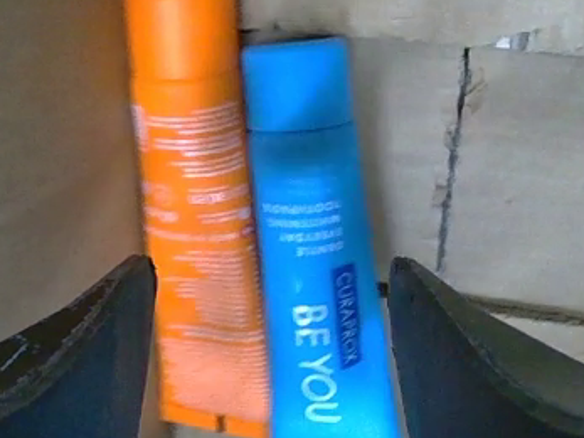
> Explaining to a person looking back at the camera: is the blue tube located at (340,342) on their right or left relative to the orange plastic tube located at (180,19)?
Left.
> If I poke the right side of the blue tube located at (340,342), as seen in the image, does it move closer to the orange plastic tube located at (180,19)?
Yes.
